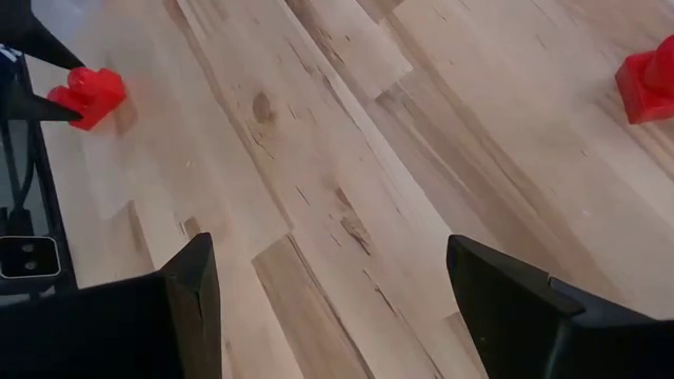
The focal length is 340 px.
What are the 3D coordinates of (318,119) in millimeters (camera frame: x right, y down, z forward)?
(-19, -53, 255)

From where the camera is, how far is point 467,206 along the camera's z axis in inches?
8.04

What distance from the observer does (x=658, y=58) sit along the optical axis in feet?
0.507

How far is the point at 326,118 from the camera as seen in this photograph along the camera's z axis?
0.829 feet

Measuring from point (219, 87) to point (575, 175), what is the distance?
0.276 m

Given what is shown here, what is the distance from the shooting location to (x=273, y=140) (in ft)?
0.877

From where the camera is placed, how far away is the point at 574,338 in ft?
0.187

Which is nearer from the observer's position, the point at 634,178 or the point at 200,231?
the point at 634,178

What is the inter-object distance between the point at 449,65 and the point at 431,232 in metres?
0.110

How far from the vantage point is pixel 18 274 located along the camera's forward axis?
0.955ft

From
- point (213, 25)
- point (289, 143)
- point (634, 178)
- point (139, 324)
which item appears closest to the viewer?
point (139, 324)

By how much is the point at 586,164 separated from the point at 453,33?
11.7 centimetres

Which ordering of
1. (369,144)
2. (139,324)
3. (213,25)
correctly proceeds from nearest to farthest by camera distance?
(139,324) < (369,144) < (213,25)

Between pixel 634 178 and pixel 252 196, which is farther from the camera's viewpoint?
pixel 252 196

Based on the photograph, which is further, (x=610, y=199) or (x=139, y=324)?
(x=610, y=199)

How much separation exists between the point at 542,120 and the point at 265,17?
23.6 centimetres

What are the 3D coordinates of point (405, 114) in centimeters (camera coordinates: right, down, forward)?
(4.2, -5.1, 23.0)

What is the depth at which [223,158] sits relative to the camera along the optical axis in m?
0.283

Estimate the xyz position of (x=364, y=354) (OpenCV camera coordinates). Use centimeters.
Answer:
(1.3, 10.1, 21.0)

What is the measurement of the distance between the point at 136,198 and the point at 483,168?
0.298 meters

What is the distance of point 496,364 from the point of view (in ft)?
0.267

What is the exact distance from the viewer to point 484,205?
7.89 inches

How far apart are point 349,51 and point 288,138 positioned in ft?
0.263
